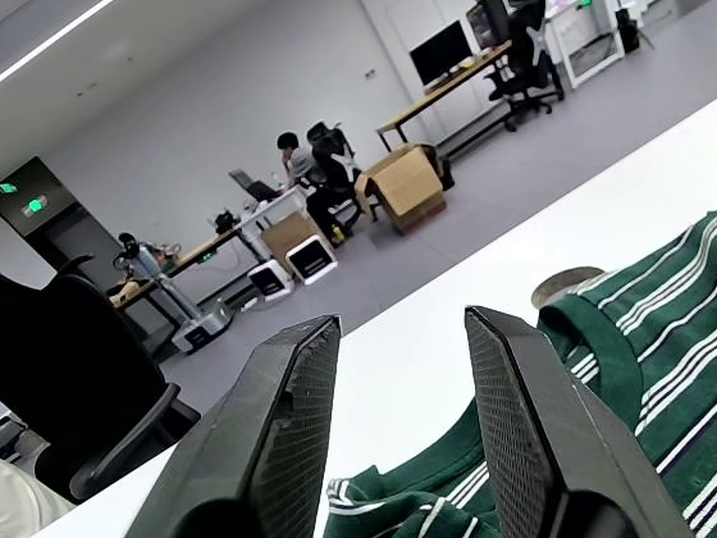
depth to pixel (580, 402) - 5.8 cm
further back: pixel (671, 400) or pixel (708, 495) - Pixel (671, 400)
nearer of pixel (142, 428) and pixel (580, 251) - Pixel (580, 251)
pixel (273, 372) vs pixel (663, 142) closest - Pixel (273, 372)
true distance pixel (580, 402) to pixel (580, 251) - 33.6 cm
